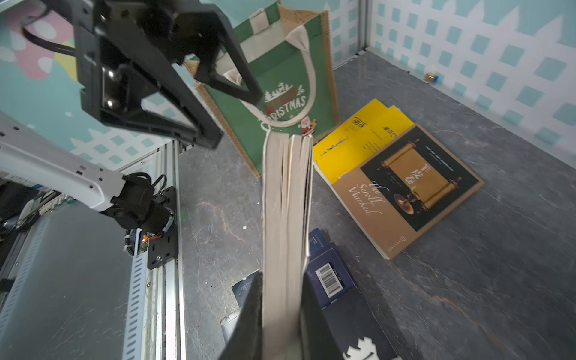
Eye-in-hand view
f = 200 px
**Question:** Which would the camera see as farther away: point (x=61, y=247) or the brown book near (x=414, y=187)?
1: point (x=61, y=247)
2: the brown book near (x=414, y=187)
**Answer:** 1: point (x=61, y=247)

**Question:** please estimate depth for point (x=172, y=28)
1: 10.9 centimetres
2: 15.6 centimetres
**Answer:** 2: 15.6 centimetres

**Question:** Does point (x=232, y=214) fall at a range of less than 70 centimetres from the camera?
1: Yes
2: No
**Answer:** 1: Yes

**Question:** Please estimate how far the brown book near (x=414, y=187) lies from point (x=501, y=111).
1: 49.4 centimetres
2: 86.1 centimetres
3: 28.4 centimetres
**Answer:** 3: 28.4 centimetres

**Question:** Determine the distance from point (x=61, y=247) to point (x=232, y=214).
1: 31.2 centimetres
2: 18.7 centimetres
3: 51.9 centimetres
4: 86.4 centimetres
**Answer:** 3: 51.9 centimetres

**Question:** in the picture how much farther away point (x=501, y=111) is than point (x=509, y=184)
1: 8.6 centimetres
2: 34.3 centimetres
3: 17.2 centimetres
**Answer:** 1: 8.6 centimetres

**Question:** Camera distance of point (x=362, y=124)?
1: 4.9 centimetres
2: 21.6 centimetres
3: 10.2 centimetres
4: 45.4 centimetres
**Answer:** 4: 45.4 centimetres

